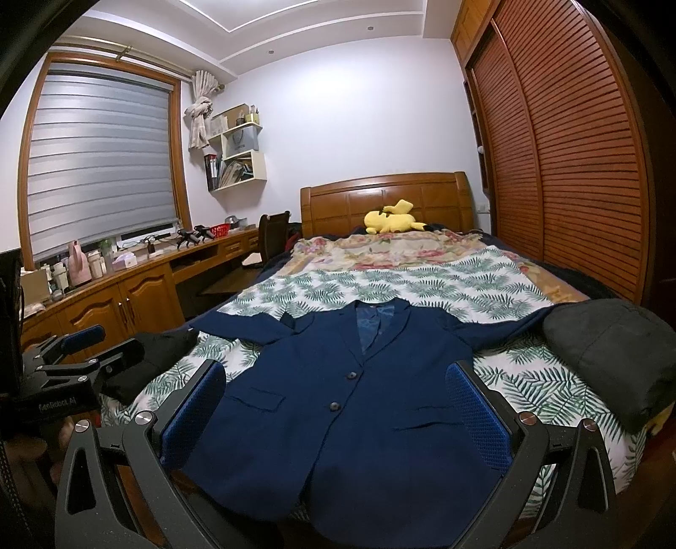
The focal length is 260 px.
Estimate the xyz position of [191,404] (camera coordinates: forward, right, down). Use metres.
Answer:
(0.080, -0.051, 0.042)

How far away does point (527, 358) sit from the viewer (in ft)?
1.129

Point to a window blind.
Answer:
[101, 160]

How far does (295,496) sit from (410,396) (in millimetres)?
191

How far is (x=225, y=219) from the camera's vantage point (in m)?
2.306

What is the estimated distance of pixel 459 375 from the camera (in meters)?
0.099

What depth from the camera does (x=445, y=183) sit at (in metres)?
1.808

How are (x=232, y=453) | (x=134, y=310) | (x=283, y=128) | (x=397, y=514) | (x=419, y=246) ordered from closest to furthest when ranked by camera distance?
1. (x=397, y=514)
2. (x=232, y=453)
3. (x=134, y=310)
4. (x=419, y=246)
5. (x=283, y=128)

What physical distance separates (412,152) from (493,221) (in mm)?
843

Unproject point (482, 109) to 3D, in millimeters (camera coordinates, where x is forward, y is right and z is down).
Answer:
(1279, 991, -1197)

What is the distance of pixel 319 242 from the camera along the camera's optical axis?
6.109 ft

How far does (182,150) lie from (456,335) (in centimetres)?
238.3

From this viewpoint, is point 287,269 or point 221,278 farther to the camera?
point 221,278

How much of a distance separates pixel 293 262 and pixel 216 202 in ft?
4.257

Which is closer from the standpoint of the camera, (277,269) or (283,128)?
(277,269)

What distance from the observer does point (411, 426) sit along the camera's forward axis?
0.268 metres

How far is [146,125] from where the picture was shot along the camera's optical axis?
1384 millimetres

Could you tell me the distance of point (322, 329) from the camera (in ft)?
1.900
